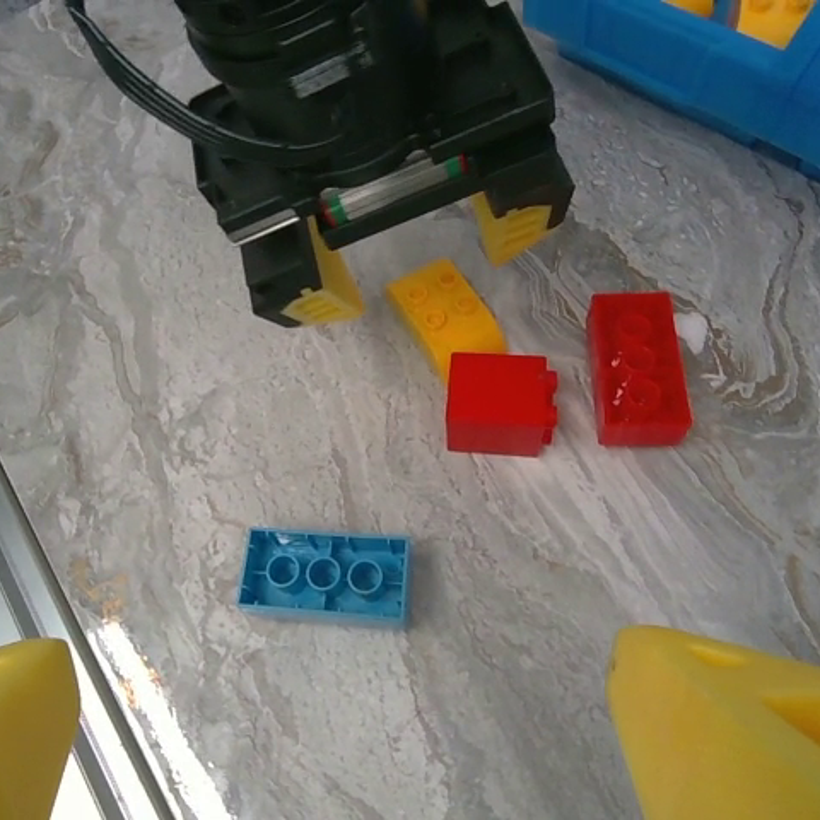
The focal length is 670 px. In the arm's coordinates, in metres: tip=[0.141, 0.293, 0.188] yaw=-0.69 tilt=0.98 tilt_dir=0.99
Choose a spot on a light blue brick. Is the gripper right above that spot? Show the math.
Light blue brick: pixel (325, 576)
Spot straight below the gripper: (422, 744)
Gap right in the image ≈ -0.031 m
Gap up in the image ≈ 0.058 m
Image right, in the arm's axes = (cos(yaw), sin(yaw)) = (cos(-0.69), sin(-0.69)) = (0.771, -0.637)
Image up, in the arm's axes = (-sin(yaw), cos(yaw)) = (0.637, 0.771)
Move = gap right × image right + gap up × image up = -0.031 × (0.771, -0.637) + 0.058 × (0.637, 0.771) = (0.013, 0.064) m
Target = tip + move = (0.141, 0.293) + (0.013, 0.064) = (0.154, 0.357) m
Length of the move = √(0.013² + 0.064²) = 0.065 m
Lined up (within 0.02 m)? 0.065 ≥ 0.02, so no
